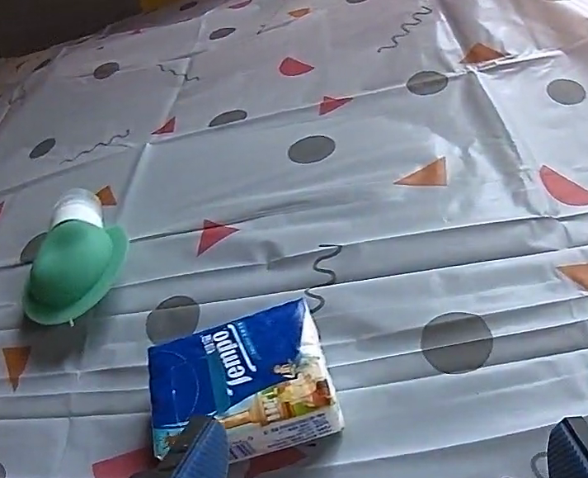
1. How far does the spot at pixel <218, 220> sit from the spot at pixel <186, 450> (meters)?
0.206 meters
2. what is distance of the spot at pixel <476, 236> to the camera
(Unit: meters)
Roughly 0.241 meters from the viewpoint.
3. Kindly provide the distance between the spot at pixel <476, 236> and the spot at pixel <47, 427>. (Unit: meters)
~0.237 meters
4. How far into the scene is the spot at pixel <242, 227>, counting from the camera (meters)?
The spot at pixel <242, 227> sits about 0.287 meters away.
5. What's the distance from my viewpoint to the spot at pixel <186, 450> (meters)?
Depth: 0.099 meters.
